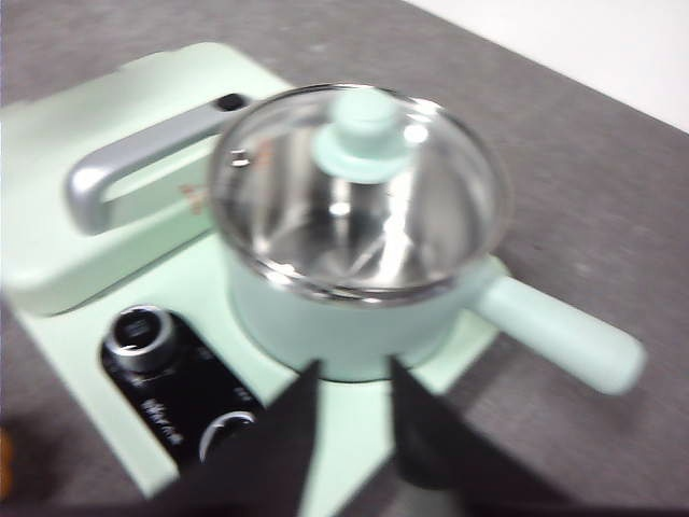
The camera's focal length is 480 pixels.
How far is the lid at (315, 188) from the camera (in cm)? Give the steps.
Physical size ≈ 15.4 cm
Edges: (210, 177), (507, 210)
Size in pixels = √((507 - 210)² + (210 - 177)²) = 299 px
Depth = focal length × physical size / size in pixels = 480 × 15.4 / 299 = 24.7 cm
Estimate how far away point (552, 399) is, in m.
0.344
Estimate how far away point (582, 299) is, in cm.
40.0
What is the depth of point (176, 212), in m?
0.309
